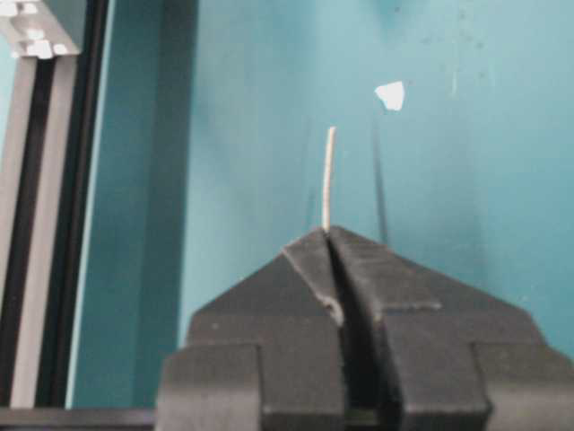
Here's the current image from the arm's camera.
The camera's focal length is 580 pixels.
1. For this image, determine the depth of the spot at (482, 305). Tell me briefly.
Somewhere near 3.5 inches.
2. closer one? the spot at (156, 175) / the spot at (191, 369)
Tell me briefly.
Should be the spot at (191, 369).
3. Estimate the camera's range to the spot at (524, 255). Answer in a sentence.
It's 7.7 inches away.
